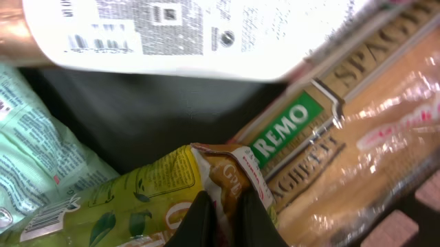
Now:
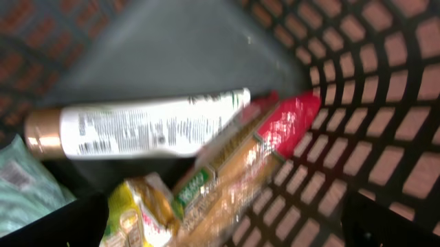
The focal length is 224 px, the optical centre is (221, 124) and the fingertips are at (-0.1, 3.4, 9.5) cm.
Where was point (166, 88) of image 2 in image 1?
out of view
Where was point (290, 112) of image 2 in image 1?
out of view
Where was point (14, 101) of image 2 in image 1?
out of view
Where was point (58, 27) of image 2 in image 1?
out of view
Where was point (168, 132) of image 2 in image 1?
[241, 19]
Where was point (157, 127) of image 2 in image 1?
[221, 7]
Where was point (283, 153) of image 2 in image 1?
out of view
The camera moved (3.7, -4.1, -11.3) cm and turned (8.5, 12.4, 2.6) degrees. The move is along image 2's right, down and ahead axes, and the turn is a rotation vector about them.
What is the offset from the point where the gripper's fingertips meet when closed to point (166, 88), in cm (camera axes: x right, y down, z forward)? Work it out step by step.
In image 1: out of view, so can't triangulate
Estimated depth ≈ 25.3 cm
Right of the camera = (x − centre x) × depth / focal length = (166 − 221) × 25.3 / 224 = -6.2 cm
Down from the camera = (y − centre y) × depth / focal length = (88 − 124) × 25.3 / 224 = -4.1 cm
Offset = (right, down, depth) − fingertips = (-6.2, -4.1, 25.3) − (-0.1, 3.4, 9.5) = (-6.1, -7.5, 15.8) cm
Between the fingers? no
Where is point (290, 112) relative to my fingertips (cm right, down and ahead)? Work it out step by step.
In image 1: out of view, so can't triangulate
Estimated depth ≈ 21.7 cm
Right of the camera = (x − centre x) × depth / focal length = (290 − 221) × 21.7 / 224 = 6.7 cm
Down from the camera = (y − centre y) × depth / focal length = (112 − 124) × 21.7 / 224 = -1.2 cm
Offset = (right, down, depth) − fingertips = (6.7, -1.2, 21.7) − (-0.1, 3.4, 9.5) = (6.8, -4.6, 12.2) cm
Between the fingers? no
